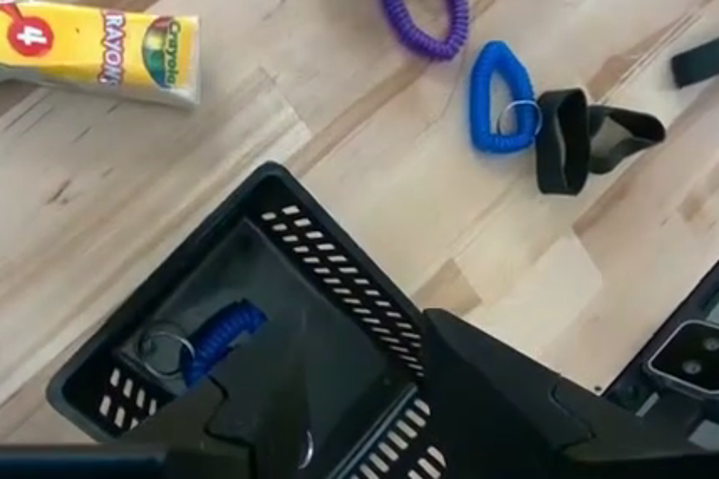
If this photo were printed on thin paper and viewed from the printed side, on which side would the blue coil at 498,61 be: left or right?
right

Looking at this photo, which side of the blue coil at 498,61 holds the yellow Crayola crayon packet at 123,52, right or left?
left

